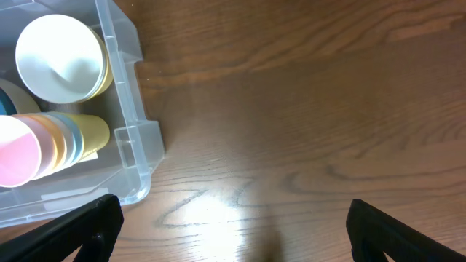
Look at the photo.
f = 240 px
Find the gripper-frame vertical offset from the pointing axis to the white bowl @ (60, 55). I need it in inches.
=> The TCP, moving up or down in the gripper's own frame to center on the white bowl @ (60, 55), needs to go 1.1 in up.
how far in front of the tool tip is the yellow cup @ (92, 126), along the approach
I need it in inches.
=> About 9.6 in along the axis.
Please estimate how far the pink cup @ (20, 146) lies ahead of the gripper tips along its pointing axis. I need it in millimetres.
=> Estimated 139 mm.
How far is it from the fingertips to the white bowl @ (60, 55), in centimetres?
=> 38.2 cm in a straight line.
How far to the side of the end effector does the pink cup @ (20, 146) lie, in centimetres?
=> Just about 21.9 cm to the left.
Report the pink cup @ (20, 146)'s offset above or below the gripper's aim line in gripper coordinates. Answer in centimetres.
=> The gripper's vertical error to the pink cup @ (20, 146), expressed in its own frame, is 4.5 cm down.
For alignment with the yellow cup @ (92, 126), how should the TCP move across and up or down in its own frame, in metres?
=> To line the gripper up with the yellow cup @ (92, 126) in its own frame, it should move 0.205 m to the left and 0.067 m down.
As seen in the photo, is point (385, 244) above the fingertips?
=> No.
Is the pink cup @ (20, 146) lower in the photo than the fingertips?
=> No.
